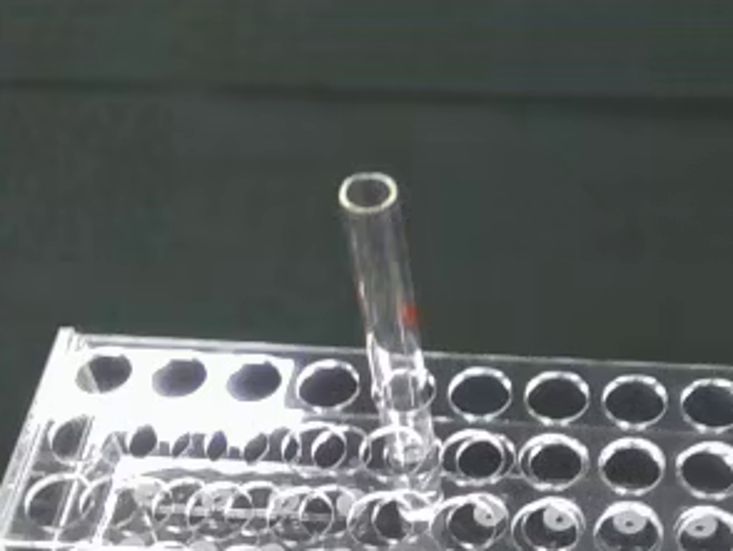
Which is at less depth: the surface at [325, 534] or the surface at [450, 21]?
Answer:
the surface at [325, 534]
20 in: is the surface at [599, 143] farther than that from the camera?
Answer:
yes
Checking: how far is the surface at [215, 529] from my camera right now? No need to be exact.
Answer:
19 in
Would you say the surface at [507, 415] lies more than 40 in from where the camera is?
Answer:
no
